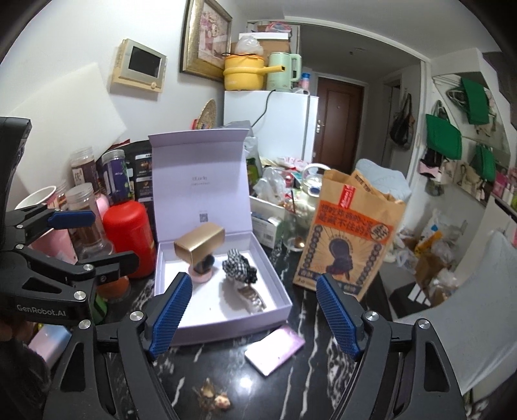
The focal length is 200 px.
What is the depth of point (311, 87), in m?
3.056
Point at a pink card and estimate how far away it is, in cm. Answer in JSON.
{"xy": [275, 349], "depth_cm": 26.5}
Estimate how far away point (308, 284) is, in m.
0.390
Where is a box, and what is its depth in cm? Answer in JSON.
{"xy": [210, 300], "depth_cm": 35.6}
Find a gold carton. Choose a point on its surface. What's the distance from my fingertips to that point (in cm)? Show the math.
Where the fingertips would meet: at (256, 275), depth ≈ 12.9 cm
Gold carton: at (200, 242), depth ≈ 34.6 cm
Forward = object depth − fingertip depth = 34.6 − 12.9 = 21.7 cm
Right of the fingertips ≈ -9.8 cm
Down from the fingertips ≈ 0.4 cm
Distance = √(forward² + right² + down²) = √(21.7² + (-9.8)² + 0.4²) = 23.8 cm
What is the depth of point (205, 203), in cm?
43.9
